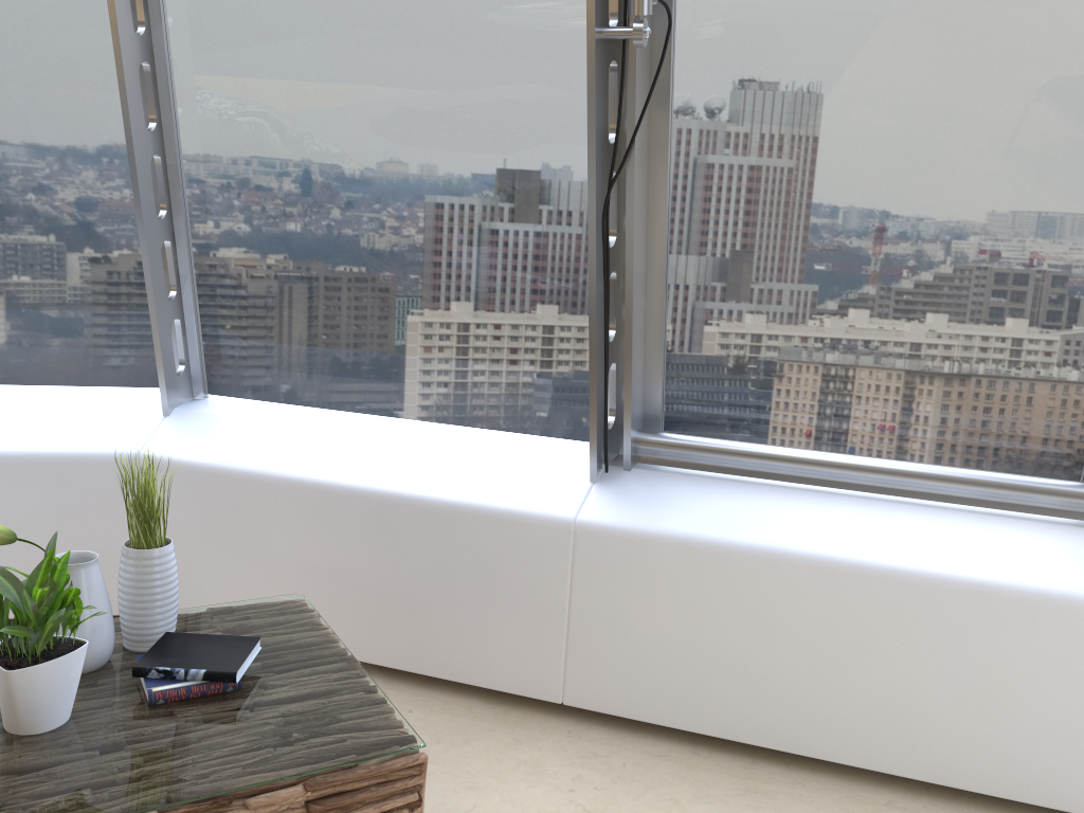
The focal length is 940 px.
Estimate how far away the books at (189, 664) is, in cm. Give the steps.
Opposite edges: (132, 671), (261, 649)
Physical size ≈ 28.7 cm
Apparent size = √((261 - 132)² + (671 - 649)²) = 131 px
Distance = focal length × physical size / apparent size = 940 × 28.7 / 131 = 205.9 cm
